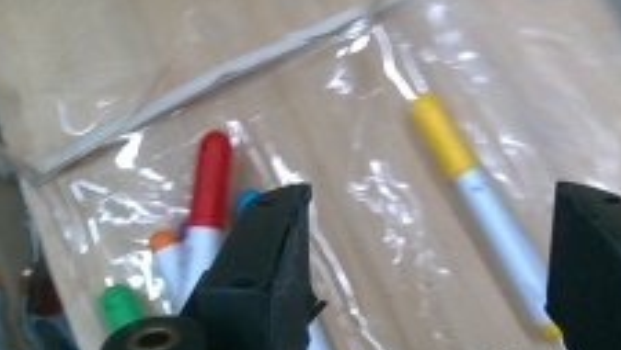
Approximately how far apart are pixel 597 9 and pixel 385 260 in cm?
18.8

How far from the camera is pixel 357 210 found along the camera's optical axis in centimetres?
29.6

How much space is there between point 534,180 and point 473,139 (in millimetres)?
38

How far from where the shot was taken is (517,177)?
297mm

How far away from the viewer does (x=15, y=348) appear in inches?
11.43

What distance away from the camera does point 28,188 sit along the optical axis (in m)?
0.304

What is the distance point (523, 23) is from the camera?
32.3 cm

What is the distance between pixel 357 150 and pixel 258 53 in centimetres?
7.2

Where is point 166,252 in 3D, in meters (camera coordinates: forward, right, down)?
(0.281, -0.064, 0.035)

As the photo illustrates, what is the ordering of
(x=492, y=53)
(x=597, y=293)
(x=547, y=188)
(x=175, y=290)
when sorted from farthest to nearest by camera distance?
(x=492, y=53)
(x=547, y=188)
(x=175, y=290)
(x=597, y=293)

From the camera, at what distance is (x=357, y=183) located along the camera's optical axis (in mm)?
300

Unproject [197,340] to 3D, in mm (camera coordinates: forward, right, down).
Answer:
(68, -12, 18)

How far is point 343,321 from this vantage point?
0.281m

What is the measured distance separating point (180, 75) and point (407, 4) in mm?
127

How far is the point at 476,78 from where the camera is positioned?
12.36 inches

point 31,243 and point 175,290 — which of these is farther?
point 31,243

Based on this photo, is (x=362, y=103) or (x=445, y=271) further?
(x=362, y=103)

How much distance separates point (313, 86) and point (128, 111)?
94mm

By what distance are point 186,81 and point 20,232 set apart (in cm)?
10.7

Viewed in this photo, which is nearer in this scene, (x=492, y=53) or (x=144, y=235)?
(x=144, y=235)

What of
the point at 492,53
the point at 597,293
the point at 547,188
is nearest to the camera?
the point at 597,293

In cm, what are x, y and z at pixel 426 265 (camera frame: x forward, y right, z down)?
(28.6, 5.7, 4.4)

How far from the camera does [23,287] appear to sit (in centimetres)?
29.5
